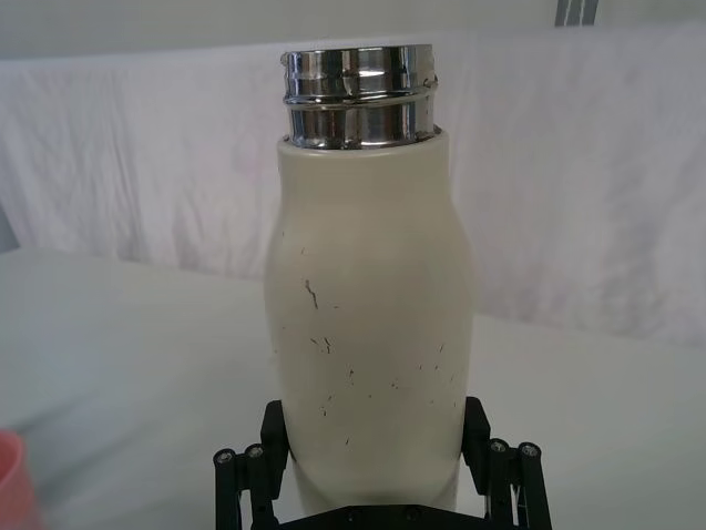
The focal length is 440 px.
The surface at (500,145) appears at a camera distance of 49.7 centimeters.
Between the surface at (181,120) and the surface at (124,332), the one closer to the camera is the surface at (124,332).
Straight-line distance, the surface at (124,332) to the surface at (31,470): 20.2 centimeters.
